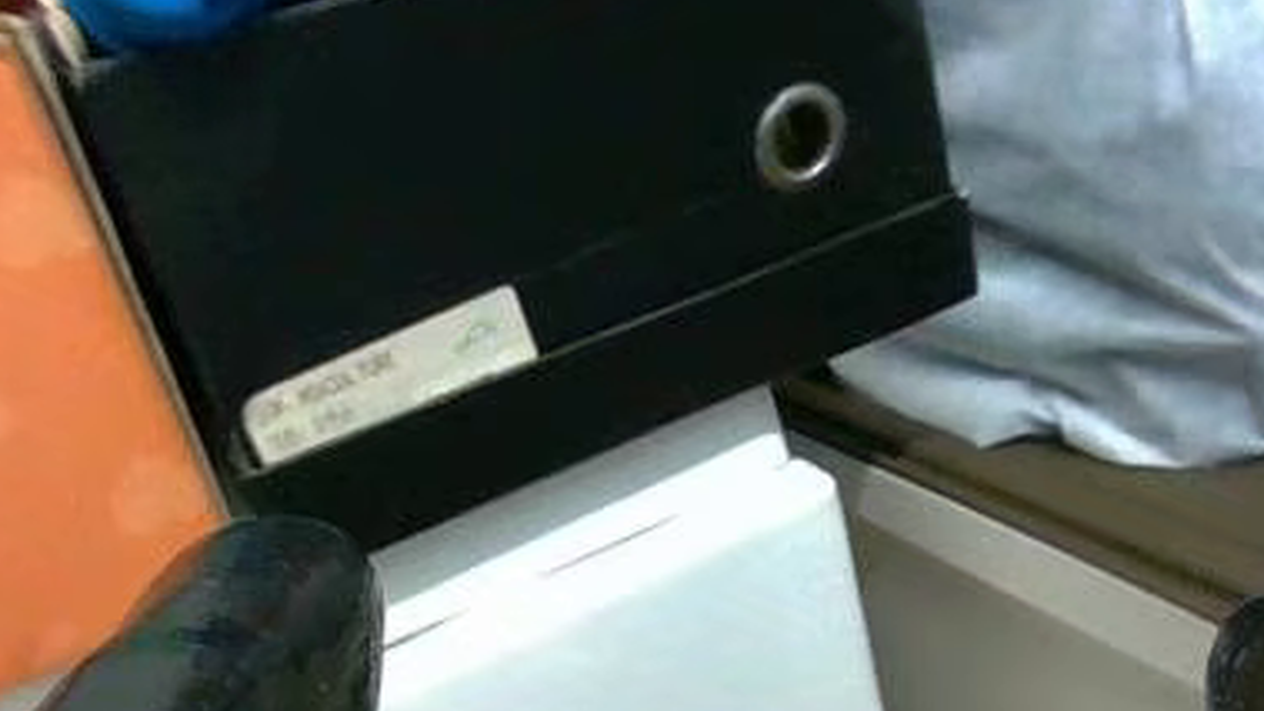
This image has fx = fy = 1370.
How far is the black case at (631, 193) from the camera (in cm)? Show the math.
Real size ≈ 19.7 cm
Edges: (158, 326), (935, 108)
Size in the image = √((935 - 158)² + (326 - 108)²) = 807 px
Depth = focal length · real size / size in the image = 1370 · 19.7 / 807 = 33.4 cm
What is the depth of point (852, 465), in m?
0.450
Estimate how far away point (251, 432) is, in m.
0.307
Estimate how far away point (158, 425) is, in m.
0.301
